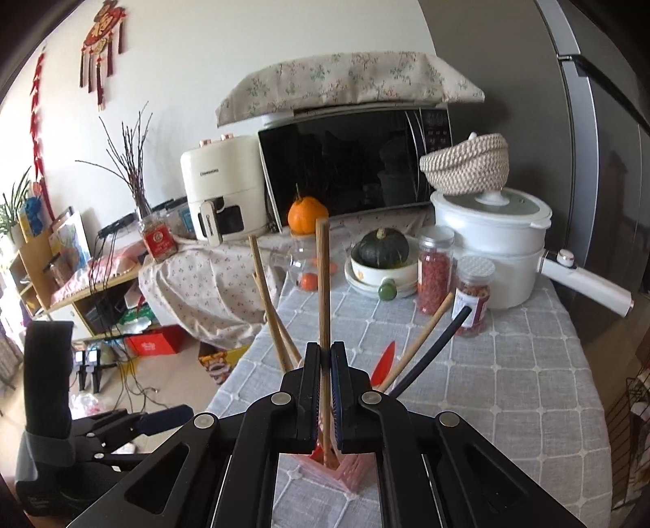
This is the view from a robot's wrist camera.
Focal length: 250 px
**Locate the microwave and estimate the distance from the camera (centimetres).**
[349, 163], 50.5 cm

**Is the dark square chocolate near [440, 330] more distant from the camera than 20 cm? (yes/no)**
not in view

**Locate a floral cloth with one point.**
[349, 77]

